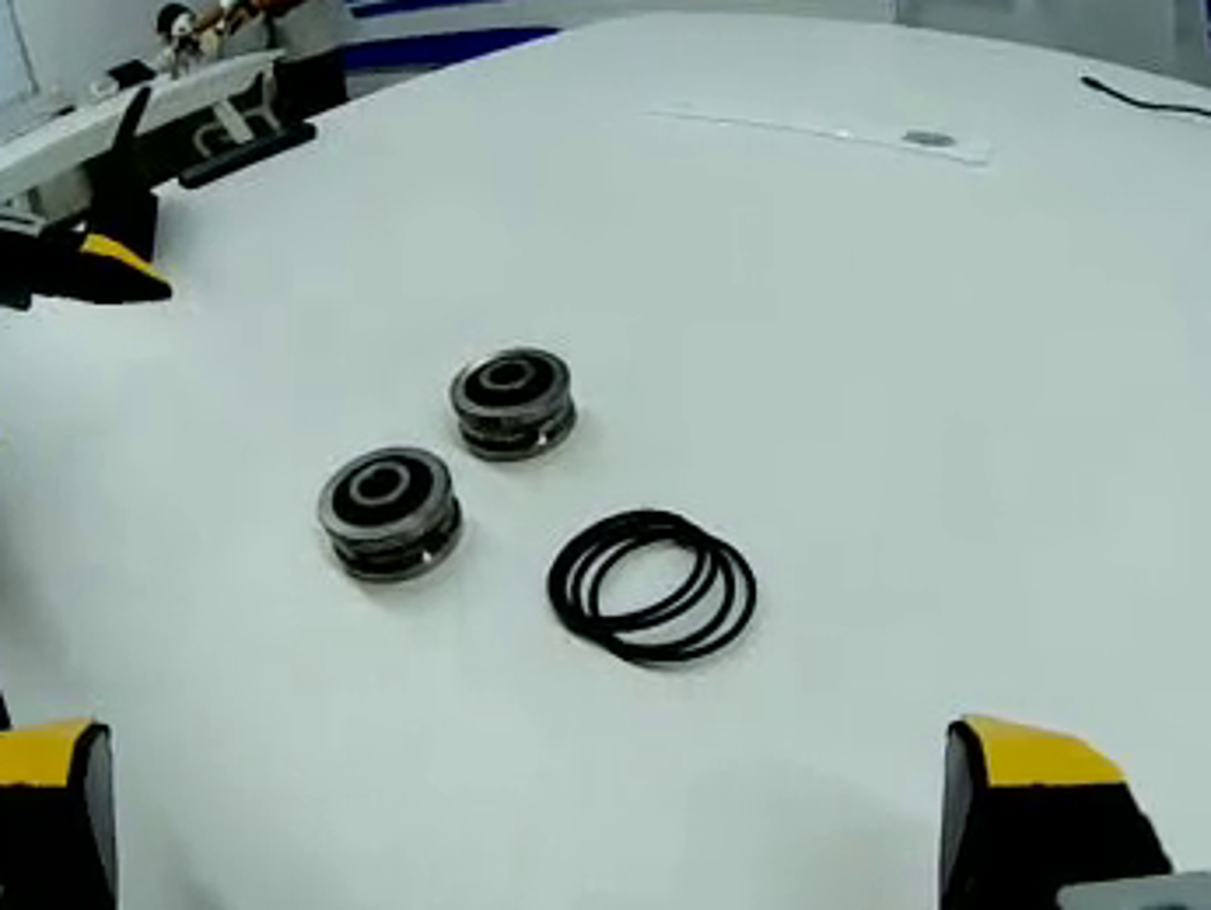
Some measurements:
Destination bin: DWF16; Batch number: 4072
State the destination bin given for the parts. Bin DWF16
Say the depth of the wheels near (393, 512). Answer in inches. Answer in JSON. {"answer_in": 8.1}
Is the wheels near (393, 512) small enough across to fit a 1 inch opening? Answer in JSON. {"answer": false}
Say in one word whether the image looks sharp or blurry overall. Blurry
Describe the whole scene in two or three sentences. A white table holds two round, grooved metal parts with dark centers and a loose pile of thin black rings. Black and yellow gripper fingers reach in at the bottom corners, and another black and yellow gripper is visible at the left. A dark cable and a pale flat strip lie toward the far side of the table.
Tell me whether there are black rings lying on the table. Yes, there are.
